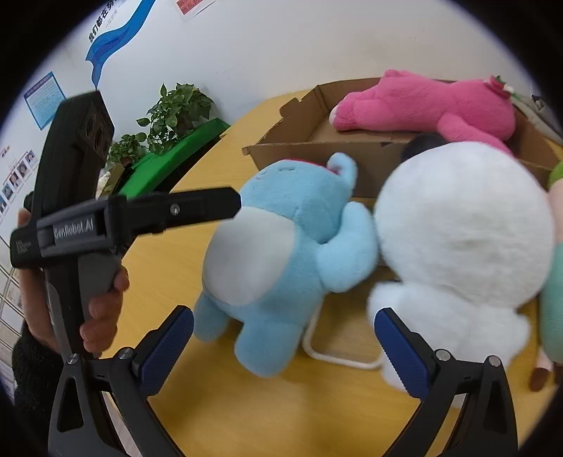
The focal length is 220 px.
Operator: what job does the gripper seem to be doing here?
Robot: It seems to be picking up plush toys from a table, maybe to put them in the cardboard box.
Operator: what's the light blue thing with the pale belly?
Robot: It's a plush toy with stubby limbs and a rounded ear.
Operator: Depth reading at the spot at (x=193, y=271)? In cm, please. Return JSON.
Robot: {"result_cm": 29.2}
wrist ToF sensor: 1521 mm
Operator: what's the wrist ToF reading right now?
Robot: 1521 mm
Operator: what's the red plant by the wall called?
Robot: The plant is green, not red.
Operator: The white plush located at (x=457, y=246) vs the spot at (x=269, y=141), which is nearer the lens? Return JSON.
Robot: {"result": "white plush located at (x=457, y=246)"}
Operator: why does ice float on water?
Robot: Ice is less dense than liquid water because its molecules spread out as it freezes.
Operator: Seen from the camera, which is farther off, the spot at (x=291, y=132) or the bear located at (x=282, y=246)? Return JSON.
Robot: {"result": "spot at (x=291, y=132)"}
